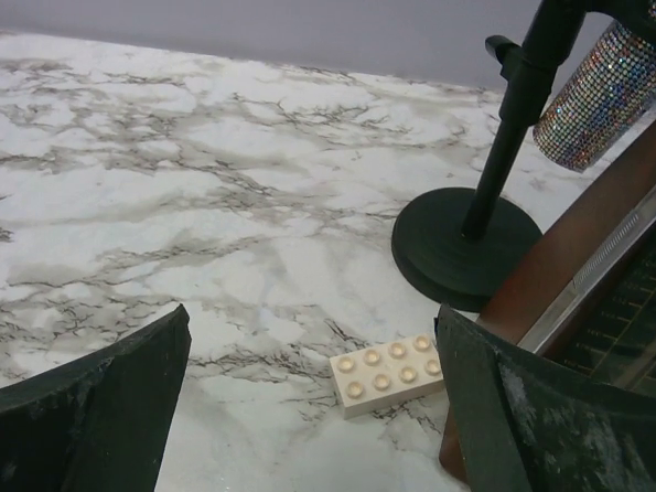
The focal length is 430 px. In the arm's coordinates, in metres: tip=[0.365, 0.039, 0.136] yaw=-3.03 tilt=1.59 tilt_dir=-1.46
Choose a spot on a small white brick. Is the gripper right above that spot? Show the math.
Small white brick: at (384, 375)
Spot straight below the gripper: (314, 446)
Error right in the picture ≈ 0.040 m
Error up in the picture ≈ 0.032 m
Picture right, in the arm's axes = (cos(yaw), sin(yaw)) = (cos(-3.03), sin(-3.03)) = (-0.994, -0.111)
Picture up, in the arm's axes = (-sin(yaw), cos(yaw)) = (0.111, -0.994)
Move = error right × picture right + error up × picture up = 0.040 × (-0.994, -0.111) + 0.032 × (0.111, -0.994) = (-0.036, -0.036) m
Goal = tip + move = (0.365, 0.039) + (-0.036, -0.036) = (0.329, 0.003) m
Distance to move = √((-0.036)² + (-0.036)²) = 0.051 m
Lined up (within 0.02 m)? 0.051 ≥ 0.02, so no
